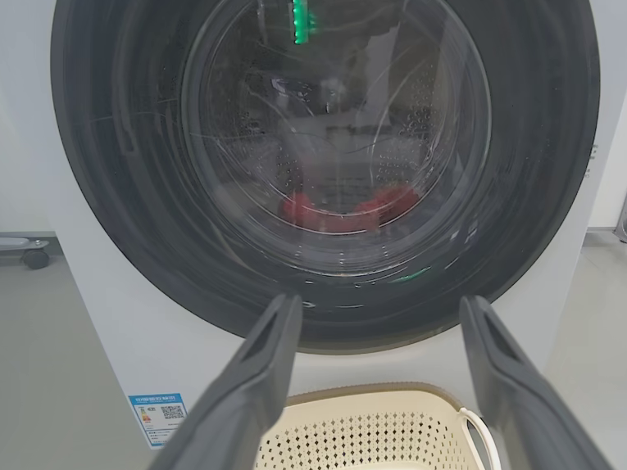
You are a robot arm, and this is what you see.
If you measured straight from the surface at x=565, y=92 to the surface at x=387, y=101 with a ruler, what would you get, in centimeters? roughly 17.5 cm
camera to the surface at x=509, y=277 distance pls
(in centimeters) Maybe 39.1 cm.
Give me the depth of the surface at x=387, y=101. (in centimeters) 42.7 cm, roughly.
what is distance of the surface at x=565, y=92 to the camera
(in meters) 0.321 m from the camera.
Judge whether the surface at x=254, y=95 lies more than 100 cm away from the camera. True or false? false
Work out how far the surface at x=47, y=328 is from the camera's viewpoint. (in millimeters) It's about 914 mm away.
